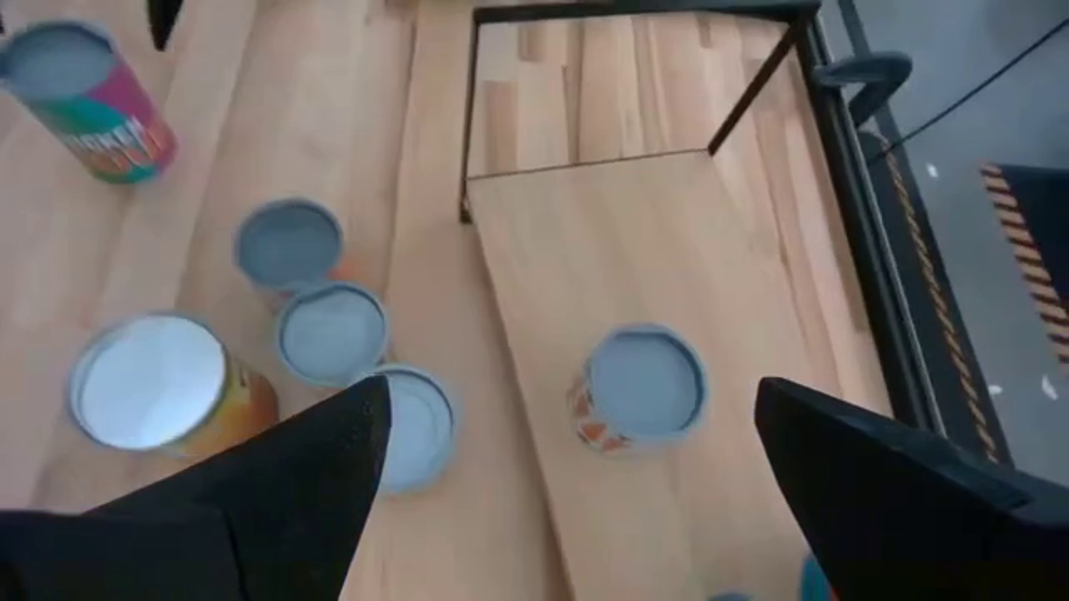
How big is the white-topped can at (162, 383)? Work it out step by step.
Physical size ≈ 10.5 cm
Endpoints: (73, 372), (277, 398)
Apparent size = √((277 − 73)² + (398 − 372)²) = 206 px
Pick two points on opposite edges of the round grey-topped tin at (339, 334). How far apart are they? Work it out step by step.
Physical size ≈ 6.3 cm
Endpoints: (276, 334), (388, 334)
Apparent size = 388 − 276 = 112 px
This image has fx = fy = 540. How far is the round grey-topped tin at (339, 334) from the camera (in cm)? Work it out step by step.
Depth = focal length × physical size ÷ apparent size = 540 × 6.3 ÷ 112 = 30.4 cm
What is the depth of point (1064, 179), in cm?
187.5
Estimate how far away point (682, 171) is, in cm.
42.0
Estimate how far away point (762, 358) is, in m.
0.367
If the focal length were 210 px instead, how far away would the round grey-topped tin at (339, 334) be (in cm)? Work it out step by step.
Depth = focal length × physical size ÷ apparent size = 210 × 6.3 ÷ 112 = 11.8 cm
